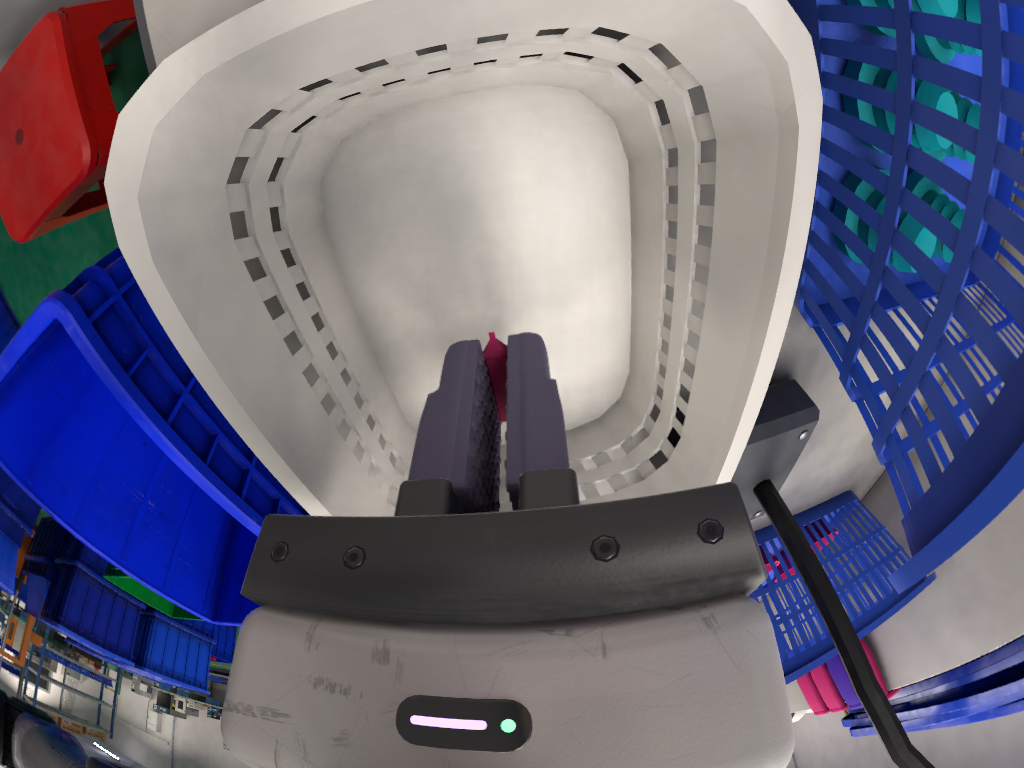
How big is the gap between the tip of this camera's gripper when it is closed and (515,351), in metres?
0.022

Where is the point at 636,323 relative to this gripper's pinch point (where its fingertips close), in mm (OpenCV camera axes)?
(53, -24, 27)

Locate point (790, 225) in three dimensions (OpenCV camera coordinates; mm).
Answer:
(68, -39, 77)

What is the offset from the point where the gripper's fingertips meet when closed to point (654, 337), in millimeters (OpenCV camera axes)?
(59, -18, 20)

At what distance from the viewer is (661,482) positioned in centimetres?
17.4

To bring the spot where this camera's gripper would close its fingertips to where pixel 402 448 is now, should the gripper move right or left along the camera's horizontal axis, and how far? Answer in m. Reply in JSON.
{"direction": "left", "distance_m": 0.047}

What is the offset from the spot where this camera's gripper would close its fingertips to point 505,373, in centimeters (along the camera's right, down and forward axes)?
(0.1, -0.3, -0.8)

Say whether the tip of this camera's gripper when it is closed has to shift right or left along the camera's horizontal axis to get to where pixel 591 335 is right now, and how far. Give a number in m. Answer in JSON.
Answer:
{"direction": "right", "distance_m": 0.035}

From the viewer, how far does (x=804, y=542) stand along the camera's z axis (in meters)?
0.176

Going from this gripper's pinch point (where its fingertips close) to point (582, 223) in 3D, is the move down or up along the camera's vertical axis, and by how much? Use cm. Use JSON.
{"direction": "up", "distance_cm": 5.5}

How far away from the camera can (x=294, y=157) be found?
88 millimetres

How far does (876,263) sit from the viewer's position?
0.089 meters

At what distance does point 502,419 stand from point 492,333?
0.112ft

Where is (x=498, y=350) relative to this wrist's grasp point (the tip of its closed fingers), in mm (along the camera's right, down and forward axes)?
(-1, -9, -13)

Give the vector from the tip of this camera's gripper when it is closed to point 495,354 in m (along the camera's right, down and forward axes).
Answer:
(-0.002, -0.008, -0.013)

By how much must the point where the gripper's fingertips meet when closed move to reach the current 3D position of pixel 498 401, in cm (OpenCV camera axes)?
(-0.2, 0.6, 0.0)

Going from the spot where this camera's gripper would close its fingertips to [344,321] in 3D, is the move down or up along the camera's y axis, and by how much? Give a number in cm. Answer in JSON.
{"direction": "up", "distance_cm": 2.2}

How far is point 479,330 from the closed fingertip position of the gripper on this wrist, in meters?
0.032
